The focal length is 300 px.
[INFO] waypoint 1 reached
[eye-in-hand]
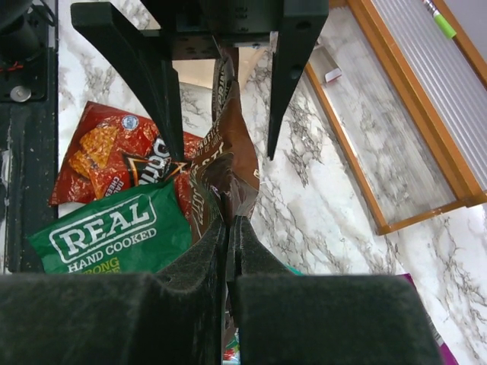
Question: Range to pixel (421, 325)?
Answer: Pixel (421, 325) sits about 3.1 centimetres away.

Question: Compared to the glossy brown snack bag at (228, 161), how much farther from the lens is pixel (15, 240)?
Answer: Pixel (15, 240) is farther by 24.7 centimetres.

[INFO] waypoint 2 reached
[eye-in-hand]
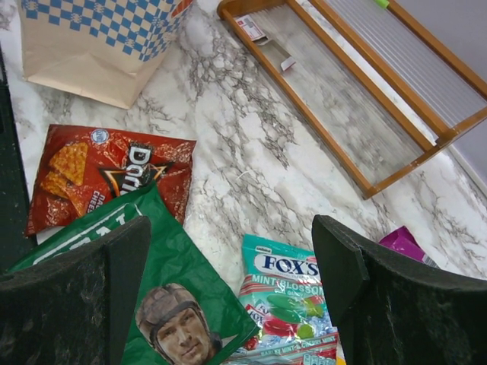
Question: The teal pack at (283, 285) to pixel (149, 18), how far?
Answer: Somewhere around 40.5 centimetres.

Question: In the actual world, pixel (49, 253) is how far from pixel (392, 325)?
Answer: It's about 39.4 centimetres.

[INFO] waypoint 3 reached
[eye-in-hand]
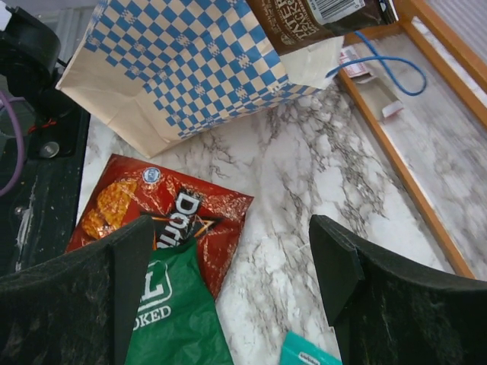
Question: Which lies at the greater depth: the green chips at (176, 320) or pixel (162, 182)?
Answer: Pixel (162, 182) is farther.

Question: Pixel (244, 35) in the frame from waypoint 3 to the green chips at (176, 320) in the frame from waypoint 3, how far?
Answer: It's about 29.0 centimetres.

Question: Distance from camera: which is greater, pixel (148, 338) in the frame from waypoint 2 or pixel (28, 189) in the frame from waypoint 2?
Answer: Pixel (28, 189) in the frame from waypoint 2 is farther.

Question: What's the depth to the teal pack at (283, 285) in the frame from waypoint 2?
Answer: 38.5 centimetres.

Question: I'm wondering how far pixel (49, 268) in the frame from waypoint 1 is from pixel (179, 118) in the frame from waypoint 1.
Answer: roughly 30.5 centimetres

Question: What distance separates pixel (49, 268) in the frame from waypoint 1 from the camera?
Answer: 38.6 centimetres from the camera.

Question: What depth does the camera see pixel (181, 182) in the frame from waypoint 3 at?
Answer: I'd say 39.6 centimetres.

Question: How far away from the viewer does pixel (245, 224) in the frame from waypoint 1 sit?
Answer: I'd say 12.6 centimetres.

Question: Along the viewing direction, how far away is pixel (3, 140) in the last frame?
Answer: It's 47.5 centimetres away.

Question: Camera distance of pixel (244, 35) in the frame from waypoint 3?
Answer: I'd estimate 25.6 centimetres.

